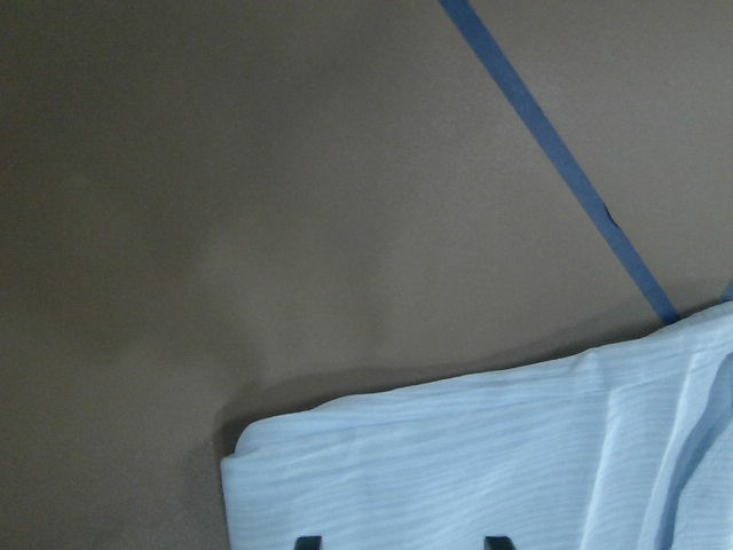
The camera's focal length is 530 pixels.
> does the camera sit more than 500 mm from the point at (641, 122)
no
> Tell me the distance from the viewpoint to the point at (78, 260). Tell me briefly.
Roughly 160 mm from the viewpoint.
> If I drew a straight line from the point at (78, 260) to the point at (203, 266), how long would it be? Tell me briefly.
Close to 36 mm.
